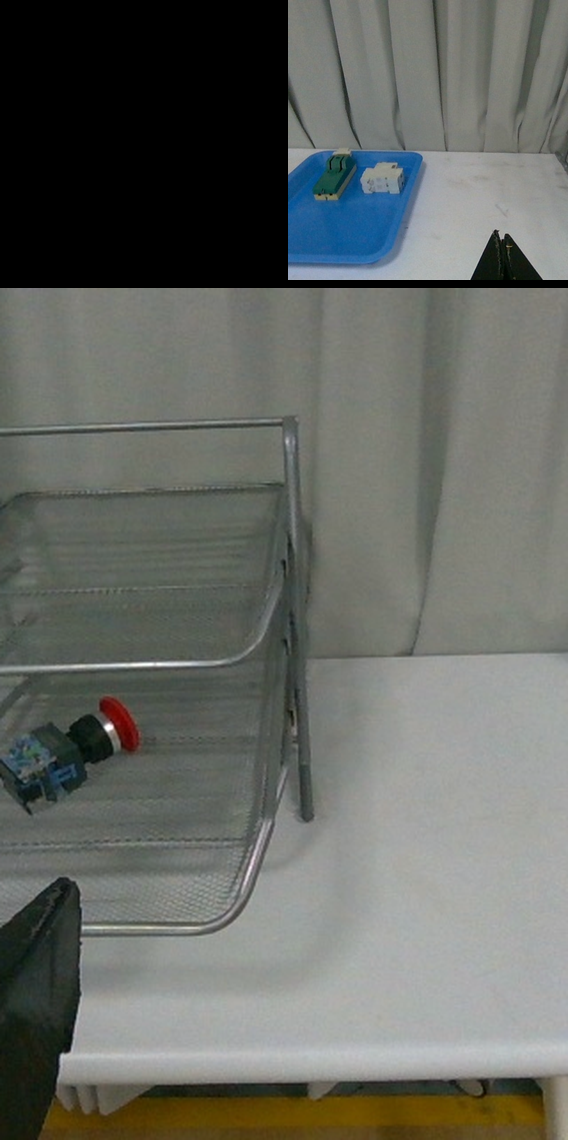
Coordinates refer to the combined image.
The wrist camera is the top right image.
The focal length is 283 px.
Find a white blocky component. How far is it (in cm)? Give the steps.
Location: (383, 179)
Edge pixels: (361, 178), (403, 178)
Size in pixels = 403 - 361 = 42 px
Real size ≈ 8.1 cm
Depth = focal length × real size / size in pixels = 283 × 8.1 / 42 = 54.6 cm
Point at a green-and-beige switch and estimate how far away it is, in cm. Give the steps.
Location: (334, 176)
Edge pixels: (324, 171), (348, 183)
Size in pixels = √((348 - 324)² + (183 - 171)²) = 27 px
Real size ≈ 5.4 cm
Depth = focal length × real size / size in pixels = 283 × 5.4 / 27 = 56.6 cm
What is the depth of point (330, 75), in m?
0.600
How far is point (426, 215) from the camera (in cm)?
51.5
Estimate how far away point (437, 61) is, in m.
0.585
